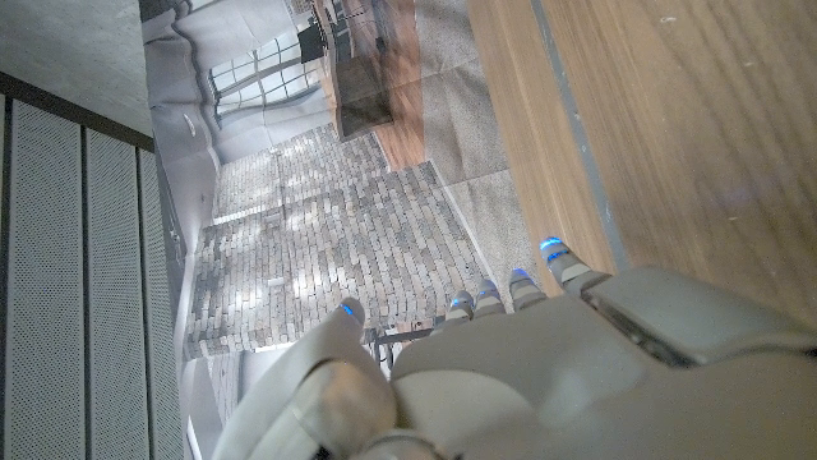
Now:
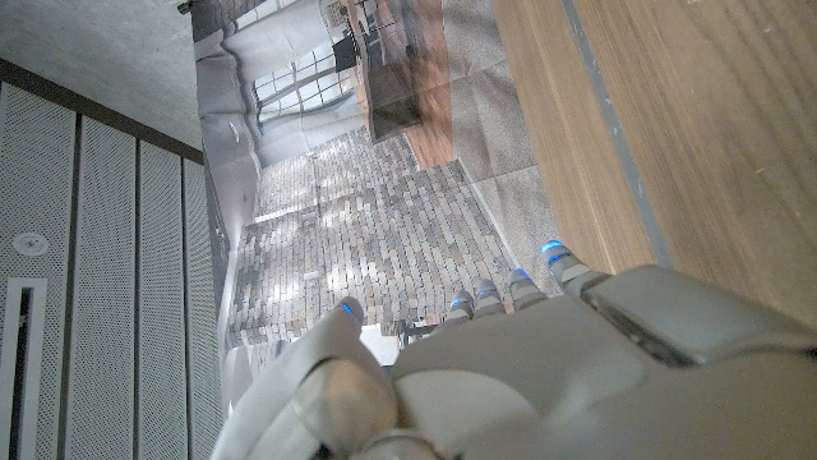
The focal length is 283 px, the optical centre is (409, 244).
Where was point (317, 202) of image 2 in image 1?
[281, 203]
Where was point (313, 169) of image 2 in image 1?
[277, 167]
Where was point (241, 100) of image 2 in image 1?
[197, 89]
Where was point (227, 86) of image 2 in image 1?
[181, 73]
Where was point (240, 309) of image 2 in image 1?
[199, 318]
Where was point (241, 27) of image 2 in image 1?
[196, 8]
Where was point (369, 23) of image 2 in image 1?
[337, 12]
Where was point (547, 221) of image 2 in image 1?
[518, 227]
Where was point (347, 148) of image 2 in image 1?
[314, 146]
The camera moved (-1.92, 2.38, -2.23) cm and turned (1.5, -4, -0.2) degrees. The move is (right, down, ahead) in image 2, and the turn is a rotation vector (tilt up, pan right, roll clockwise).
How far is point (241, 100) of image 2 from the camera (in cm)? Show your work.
Same point in image 1: (197, 89)
Lens distortion: small, but non-square pixels can throw off triangulation
Depth ≈ 78.2 cm
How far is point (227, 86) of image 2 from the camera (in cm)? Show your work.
Same point in image 1: (181, 73)
Lens distortion: small, but non-square pixels can throw off triangulation
Depth ≈ 80.6 cm
